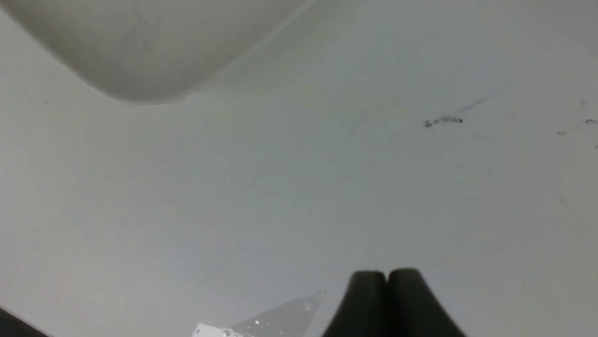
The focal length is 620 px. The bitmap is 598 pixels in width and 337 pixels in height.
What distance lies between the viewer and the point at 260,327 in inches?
10.71

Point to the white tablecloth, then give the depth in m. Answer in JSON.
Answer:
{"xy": [521, 173], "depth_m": 0.241}

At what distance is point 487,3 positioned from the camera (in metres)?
0.228

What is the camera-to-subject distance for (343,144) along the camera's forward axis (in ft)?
0.821

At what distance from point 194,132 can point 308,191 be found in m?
0.052

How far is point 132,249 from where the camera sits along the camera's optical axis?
271 millimetres

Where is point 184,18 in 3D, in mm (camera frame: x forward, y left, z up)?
(253, 46, 61)

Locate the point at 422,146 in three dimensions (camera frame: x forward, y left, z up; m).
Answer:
(0.244, -0.049, 0.009)

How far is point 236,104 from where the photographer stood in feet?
0.825

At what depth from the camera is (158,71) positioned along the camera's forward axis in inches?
10.16

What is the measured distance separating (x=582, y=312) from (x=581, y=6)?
0.125m

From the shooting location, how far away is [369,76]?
9.43 inches

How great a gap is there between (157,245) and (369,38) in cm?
12.5

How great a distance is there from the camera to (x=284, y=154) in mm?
255

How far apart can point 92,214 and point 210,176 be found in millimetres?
54
